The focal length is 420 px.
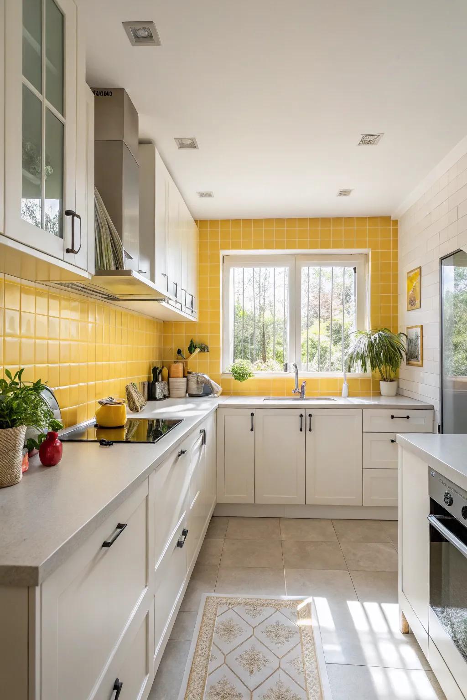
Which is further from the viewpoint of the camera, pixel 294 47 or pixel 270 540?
pixel 270 540

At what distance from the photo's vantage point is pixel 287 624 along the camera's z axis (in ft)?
6.38

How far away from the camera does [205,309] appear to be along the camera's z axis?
154 inches

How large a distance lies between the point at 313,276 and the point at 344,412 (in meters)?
1.41

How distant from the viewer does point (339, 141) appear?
96.7 inches

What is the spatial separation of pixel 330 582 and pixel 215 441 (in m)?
1.28

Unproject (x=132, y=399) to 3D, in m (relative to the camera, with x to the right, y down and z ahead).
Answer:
(-0.61, 0.30, 2.54)

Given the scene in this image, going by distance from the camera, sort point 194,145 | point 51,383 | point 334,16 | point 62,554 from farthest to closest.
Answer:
point 194,145, point 51,383, point 334,16, point 62,554

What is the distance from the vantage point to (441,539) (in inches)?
57.1

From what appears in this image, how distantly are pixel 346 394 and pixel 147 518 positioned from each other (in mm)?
2672

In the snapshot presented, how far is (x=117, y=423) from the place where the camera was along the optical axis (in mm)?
2021

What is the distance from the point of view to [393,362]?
3.47 m

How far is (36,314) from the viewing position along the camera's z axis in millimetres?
1711

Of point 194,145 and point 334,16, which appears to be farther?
point 194,145

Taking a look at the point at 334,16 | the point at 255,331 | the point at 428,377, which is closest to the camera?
the point at 334,16

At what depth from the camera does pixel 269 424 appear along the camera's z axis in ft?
10.8

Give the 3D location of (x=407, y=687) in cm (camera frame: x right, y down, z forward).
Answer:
(65, 127, 158)

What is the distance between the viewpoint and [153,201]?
2342mm

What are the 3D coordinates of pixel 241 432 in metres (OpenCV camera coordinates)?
(0.07, 0.64, 3.29)

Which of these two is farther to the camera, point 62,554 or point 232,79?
point 232,79

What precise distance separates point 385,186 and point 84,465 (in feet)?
9.47

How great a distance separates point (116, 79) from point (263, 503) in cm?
288

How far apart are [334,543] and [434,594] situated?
4.59 ft
